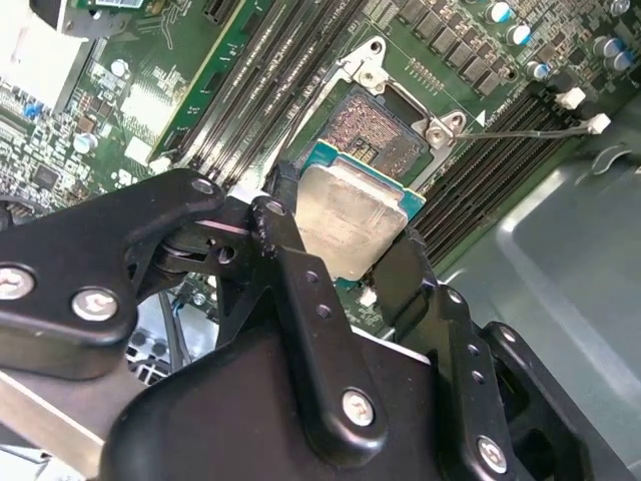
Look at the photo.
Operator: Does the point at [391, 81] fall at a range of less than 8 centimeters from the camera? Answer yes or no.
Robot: No
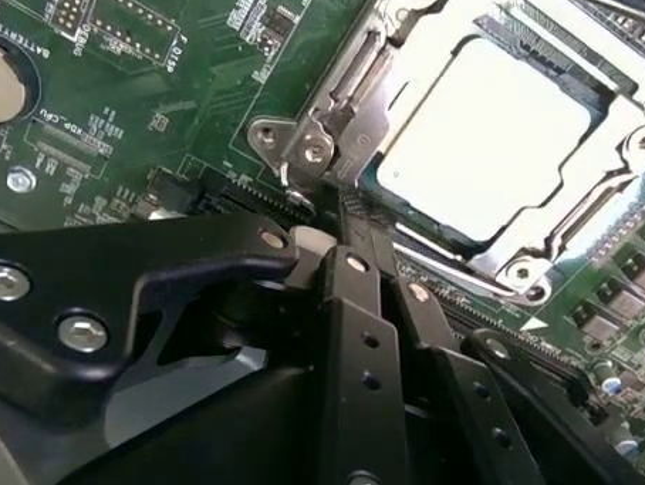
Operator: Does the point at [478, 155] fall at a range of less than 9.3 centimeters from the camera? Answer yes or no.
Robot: No
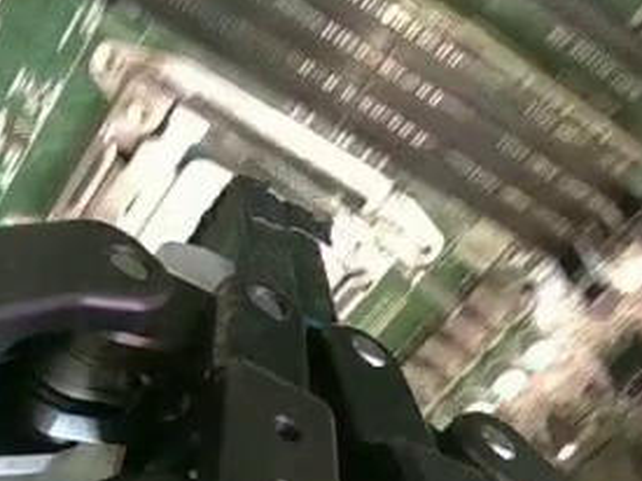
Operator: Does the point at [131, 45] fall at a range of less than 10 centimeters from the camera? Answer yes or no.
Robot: No
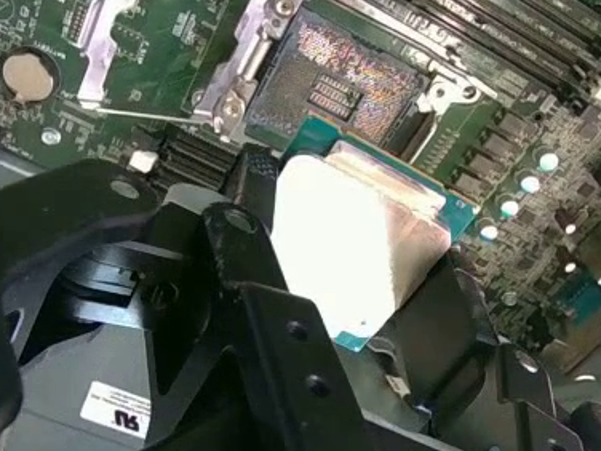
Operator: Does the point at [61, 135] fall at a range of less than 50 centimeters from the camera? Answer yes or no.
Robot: Yes
